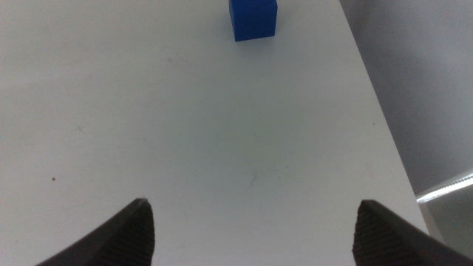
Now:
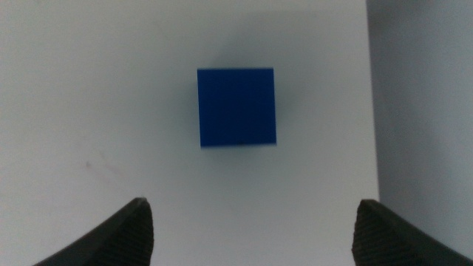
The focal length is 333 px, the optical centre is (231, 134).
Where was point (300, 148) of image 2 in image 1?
[301, 43]
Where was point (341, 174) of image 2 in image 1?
[332, 53]
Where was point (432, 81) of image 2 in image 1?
[401, 31]
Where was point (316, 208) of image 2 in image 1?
[319, 75]
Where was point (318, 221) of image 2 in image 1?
[323, 82]
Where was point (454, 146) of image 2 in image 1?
[428, 60]
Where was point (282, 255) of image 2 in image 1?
[301, 104]
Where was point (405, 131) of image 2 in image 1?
[398, 80]
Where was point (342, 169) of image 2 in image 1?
[332, 51]
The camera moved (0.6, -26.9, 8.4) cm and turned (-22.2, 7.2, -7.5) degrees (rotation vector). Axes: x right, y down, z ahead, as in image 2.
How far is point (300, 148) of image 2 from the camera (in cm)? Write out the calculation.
In image 1: (301, 43)
Lens distortion: small
Corrected for the turn = (301, 43) rotated by (22.2, -7.2, 7.5) degrees = (290, -107)
Parallax in y = -107 - 148 = -255 px
Pixels from centre = -107 - 134 = -241 px
Depth = (focal length × move down - pixels from centre × move ahead) / parallax = (333 × (-26.9) - (-241) × 8.4) / (-255) = (-8957.7 - (-2024.4)) / (-255) = -6933.3 / (-255) = 27.2 cm
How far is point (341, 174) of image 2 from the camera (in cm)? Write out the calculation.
In image 1: (332, 53)
Lens distortion: small
Corrected for the turn = (332, 53) rotated by (22.2, -7.2, 7.5) degrees = (322, -86)
Parallax in y = -86 - 174 = -260 px
Pixels from centre = -86 - 134 = -220 px
Depth = (focal length × move down - pixels from centre × move ahead) / parallax = (333 × (-26.9) - (-220) × 8.4) / (-260) = (-8957.7 - (-1848)) / (-260) = -7109.7 / (-260) = 27.3 cm
